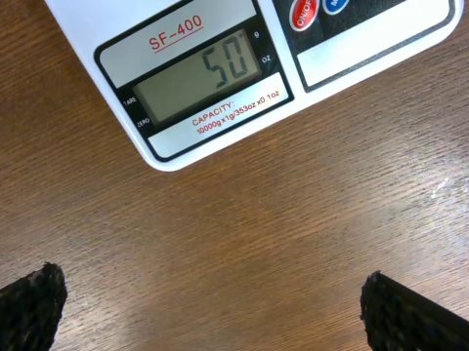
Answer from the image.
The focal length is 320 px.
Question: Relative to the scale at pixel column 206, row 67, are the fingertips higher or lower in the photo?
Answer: lower

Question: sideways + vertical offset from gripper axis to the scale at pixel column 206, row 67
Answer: left by 0.5 cm, then up by 5.5 cm

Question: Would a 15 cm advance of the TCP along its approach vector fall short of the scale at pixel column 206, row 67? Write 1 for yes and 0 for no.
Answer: 0

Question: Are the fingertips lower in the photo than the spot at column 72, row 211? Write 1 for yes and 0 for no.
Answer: 1

